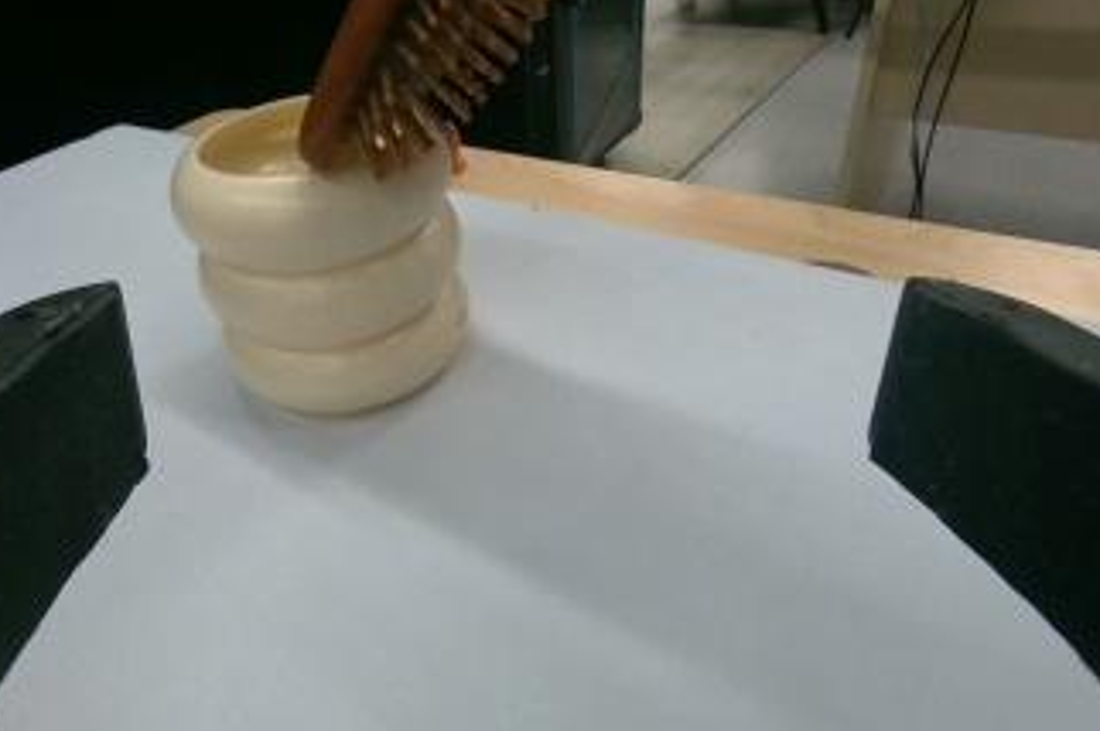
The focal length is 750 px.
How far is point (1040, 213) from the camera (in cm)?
159.1
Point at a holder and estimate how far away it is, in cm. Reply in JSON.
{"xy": [322, 271], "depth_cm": 25.1}
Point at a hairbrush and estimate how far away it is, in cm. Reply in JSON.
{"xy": [438, 18], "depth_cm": 19.5}
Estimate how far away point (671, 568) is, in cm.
21.7
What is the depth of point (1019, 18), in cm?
113.5
